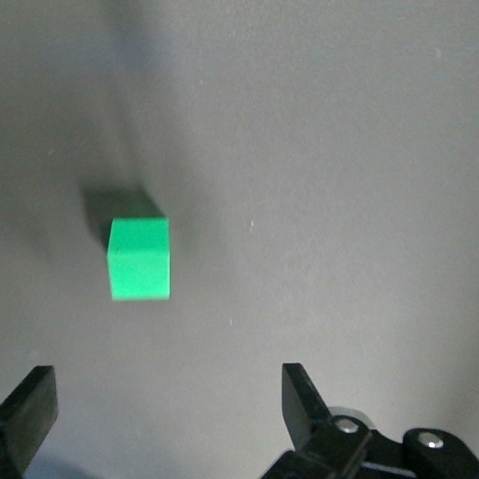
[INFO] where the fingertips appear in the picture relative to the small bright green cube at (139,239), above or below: below
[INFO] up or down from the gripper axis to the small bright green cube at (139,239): up
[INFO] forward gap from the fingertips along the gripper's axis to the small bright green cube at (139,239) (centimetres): 6.9
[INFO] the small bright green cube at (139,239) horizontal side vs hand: left
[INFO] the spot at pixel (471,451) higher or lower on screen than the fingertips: lower
